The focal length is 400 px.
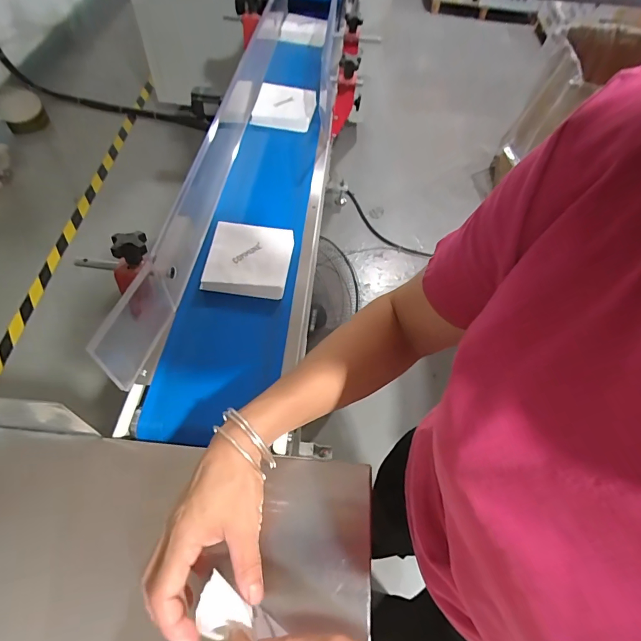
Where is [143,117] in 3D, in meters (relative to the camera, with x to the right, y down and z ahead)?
(-0.966, -1.108, 2.160)

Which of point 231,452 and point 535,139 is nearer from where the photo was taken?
point 231,452

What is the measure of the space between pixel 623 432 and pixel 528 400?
42mm

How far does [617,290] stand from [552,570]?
0.136 metres

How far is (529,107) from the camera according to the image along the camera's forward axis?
172.9 cm

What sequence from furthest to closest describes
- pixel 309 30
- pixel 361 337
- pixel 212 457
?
pixel 309 30 > pixel 361 337 > pixel 212 457

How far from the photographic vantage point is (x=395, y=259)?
5.897 ft

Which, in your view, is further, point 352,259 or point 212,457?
point 352,259

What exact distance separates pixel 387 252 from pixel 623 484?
66.44 inches

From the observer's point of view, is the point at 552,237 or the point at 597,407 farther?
the point at 552,237

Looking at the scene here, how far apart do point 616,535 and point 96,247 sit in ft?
6.519

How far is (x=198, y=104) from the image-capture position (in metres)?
1.023

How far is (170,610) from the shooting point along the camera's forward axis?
10.73 inches

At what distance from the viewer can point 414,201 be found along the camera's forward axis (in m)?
2.064

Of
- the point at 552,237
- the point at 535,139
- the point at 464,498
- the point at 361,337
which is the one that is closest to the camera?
the point at 552,237

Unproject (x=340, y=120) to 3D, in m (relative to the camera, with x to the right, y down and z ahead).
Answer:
(0.046, -0.456, 0.902)

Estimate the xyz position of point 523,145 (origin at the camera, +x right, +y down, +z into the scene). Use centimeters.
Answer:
(86.9, -74.9, 169.3)

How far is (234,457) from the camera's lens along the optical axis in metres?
0.313

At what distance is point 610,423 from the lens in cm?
17.5

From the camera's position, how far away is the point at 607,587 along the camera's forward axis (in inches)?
6.79

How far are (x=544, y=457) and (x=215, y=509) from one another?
22.4cm

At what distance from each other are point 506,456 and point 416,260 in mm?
1678

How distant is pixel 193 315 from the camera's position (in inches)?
21.69
